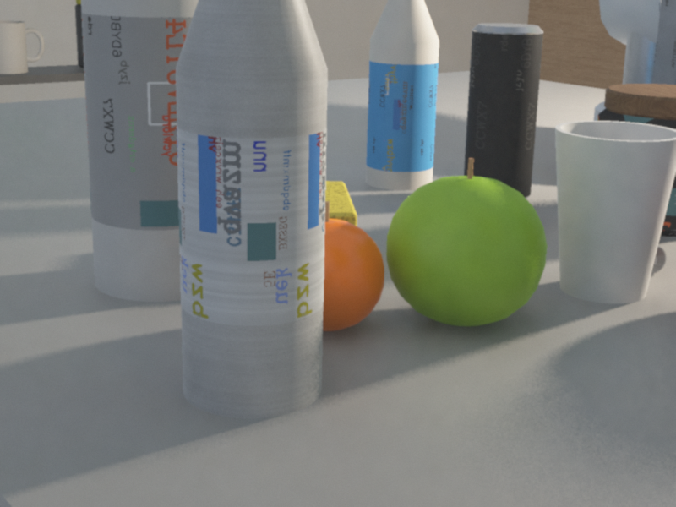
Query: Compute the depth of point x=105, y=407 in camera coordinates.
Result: Point x=105, y=407 has a depth from the camera of 41.8 cm.
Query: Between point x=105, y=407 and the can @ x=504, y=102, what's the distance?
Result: The direct distance between point x=105, y=407 and the can @ x=504, y=102 works out to 43.8 cm.
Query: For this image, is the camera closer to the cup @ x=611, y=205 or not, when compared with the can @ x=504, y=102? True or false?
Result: true
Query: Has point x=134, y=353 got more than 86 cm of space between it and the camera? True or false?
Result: false
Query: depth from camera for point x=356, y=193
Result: Point x=356, y=193 sits 80.3 cm from the camera.
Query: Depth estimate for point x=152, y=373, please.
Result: The estimated depth of point x=152, y=373 from the camera is 45.3 cm.
